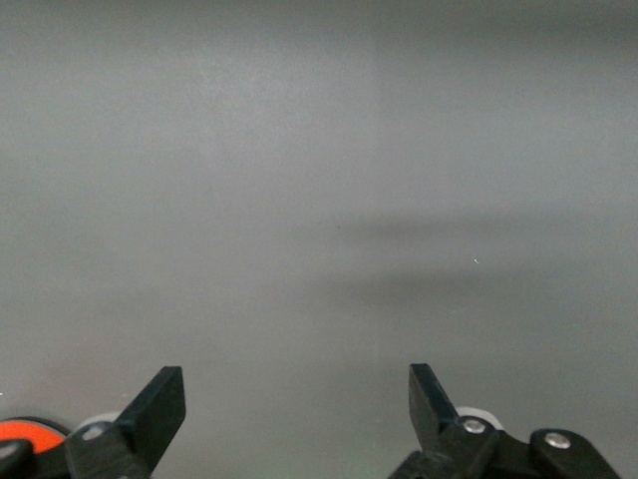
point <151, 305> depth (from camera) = 543 millimeters
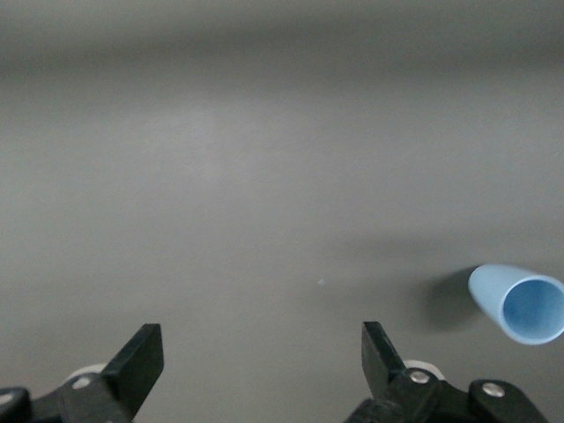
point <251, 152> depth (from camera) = 487 millimeters
